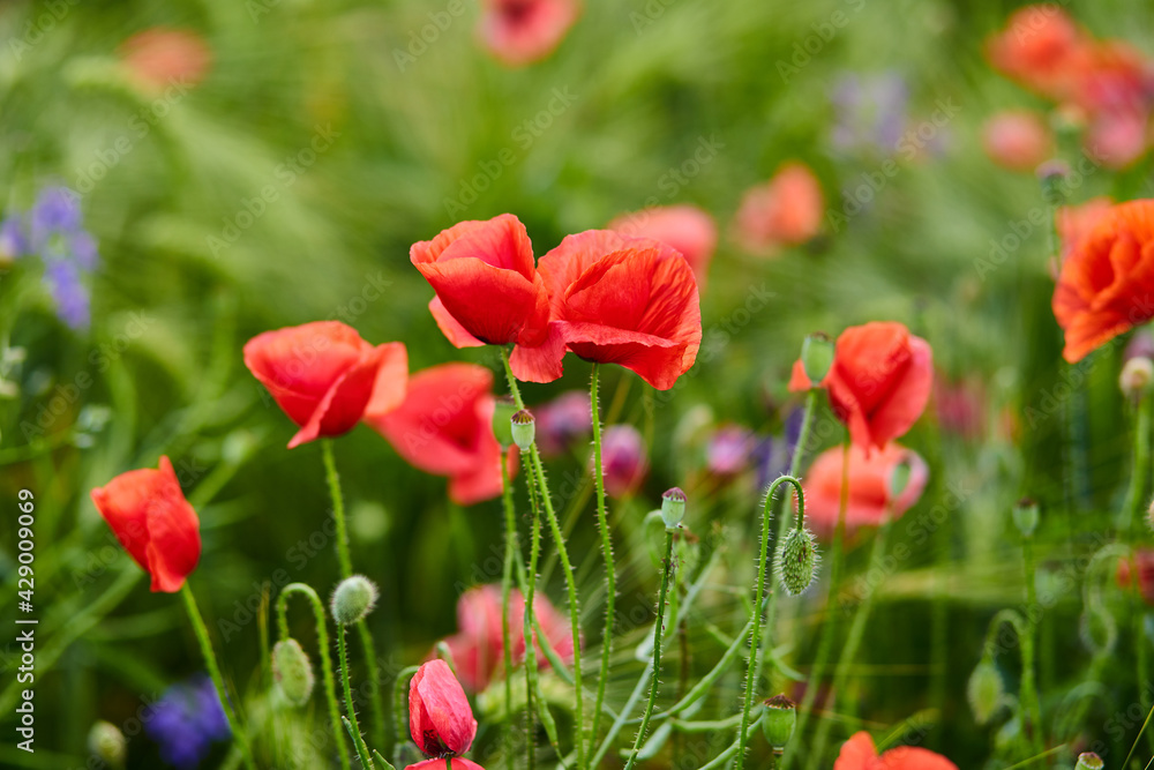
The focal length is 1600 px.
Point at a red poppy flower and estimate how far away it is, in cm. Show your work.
Location: (617, 308)
Endpoints: (551, 308), (698, 308)
Size in pixels = 698 - 551 = 147 px
Real size: about 5.0 cm
Distance from the camera = focal length * real size / size in pixels = 1600 * 5.0 / 147 = 54.4 cm
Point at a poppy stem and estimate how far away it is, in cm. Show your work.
Location: (606, 557)
Endpoints: (592, 747), (596, 366)
Size in pixels = sqrt((596 - 592)^2 + (747 - 366)^2) = 381 px
Real size: about 13.0 cm
Distance from the camera = focal length * real size / size in pixels = 1600 * 13.0 / 381 = 54.6 cm
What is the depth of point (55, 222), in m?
0.805
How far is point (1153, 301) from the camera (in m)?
0.606
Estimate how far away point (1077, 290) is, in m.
0.625
